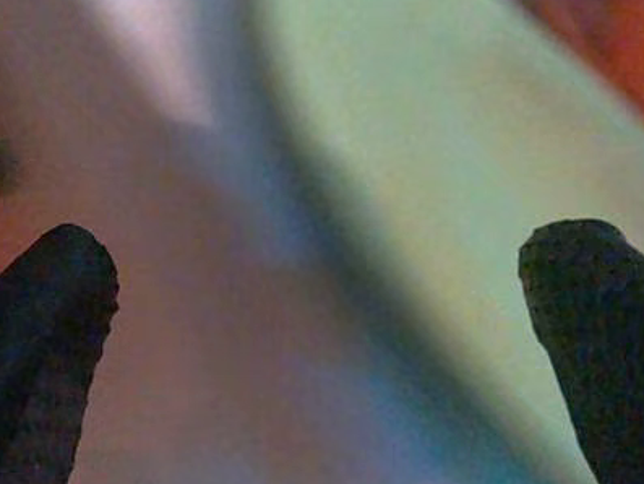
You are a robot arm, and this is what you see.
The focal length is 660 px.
The point at (111, 307) sits 10 centimeters from the camera.
The estimated depth of the point at (529, 39) from the camera is 25 centimeters.
The range from the camera to the point at (547, 49) is 25 centimeters.
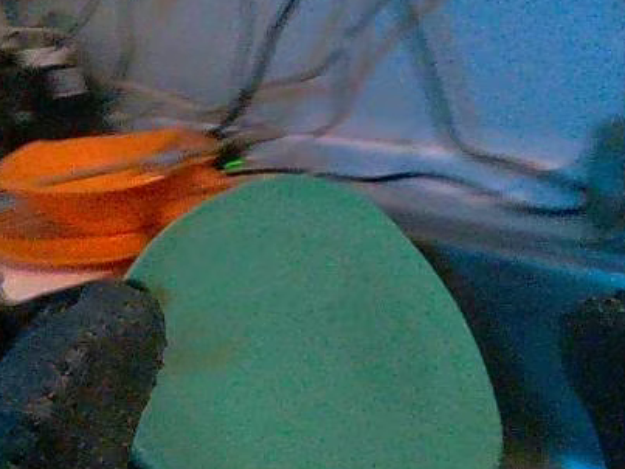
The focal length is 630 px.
The point at (340, 109) sits 60 centimeters from the camera.
The estimated depth of the point at (81, 103) from the camera is 81 centimeters.
The range from the camera to the point at (523, 143) is 49 centimeters.
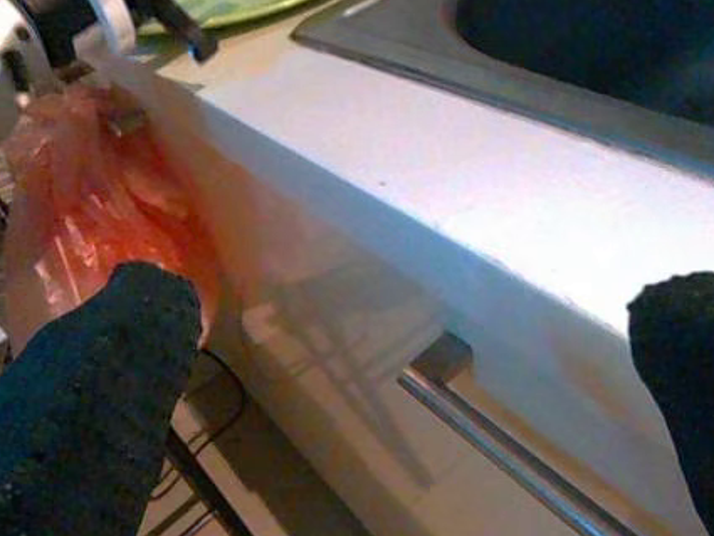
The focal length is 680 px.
The point at (91, 266) sits 54 centimeters from the camera.
The estimated depth of the point at (24, 242) from the camera is 53 centimeters.
The range from the camera to the point at (439, 56) is 31 centimeters.
